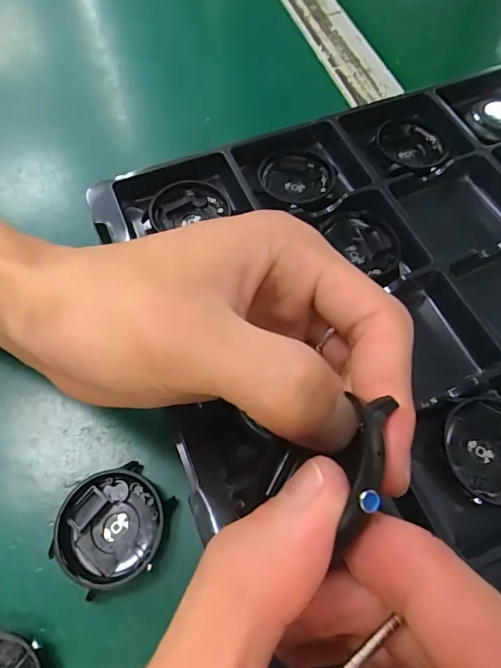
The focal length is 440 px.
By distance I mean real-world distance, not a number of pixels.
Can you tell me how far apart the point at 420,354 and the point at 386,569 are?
182mm

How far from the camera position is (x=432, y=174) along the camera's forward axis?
0.27 meters

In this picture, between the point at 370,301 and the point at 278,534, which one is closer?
the point at 278,534

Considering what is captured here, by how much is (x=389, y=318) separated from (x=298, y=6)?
36.6 cm

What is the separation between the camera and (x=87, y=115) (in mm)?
1457

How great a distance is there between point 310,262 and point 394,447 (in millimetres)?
58

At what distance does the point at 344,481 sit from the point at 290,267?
64 millimetres

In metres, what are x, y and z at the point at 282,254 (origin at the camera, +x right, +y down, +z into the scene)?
(0.009, -0.024, 0.132)

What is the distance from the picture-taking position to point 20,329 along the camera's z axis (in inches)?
5.37

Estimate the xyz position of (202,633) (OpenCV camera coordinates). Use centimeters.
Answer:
(-0.9, 5.6, 8.3)

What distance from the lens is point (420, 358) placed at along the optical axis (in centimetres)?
25.2

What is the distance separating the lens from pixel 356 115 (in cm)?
27.6

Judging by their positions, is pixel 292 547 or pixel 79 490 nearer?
pixel 292 547

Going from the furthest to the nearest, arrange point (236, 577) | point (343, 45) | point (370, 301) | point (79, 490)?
point (343, 45), point (79, 490), point (370, 301), point (236, 577)

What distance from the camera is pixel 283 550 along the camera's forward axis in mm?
85

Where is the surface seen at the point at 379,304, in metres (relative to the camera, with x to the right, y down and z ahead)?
(0.036, -0.008, 0.124)

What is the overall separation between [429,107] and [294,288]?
0.22 meters

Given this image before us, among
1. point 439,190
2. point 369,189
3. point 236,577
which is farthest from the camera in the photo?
point 439,190

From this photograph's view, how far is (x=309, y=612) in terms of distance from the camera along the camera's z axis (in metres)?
0.10

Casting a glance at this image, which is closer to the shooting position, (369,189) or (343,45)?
(369,189)

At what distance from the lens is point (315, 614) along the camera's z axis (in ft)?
0.32

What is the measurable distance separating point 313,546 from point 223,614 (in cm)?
2.1

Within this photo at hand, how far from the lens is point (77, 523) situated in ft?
0.62
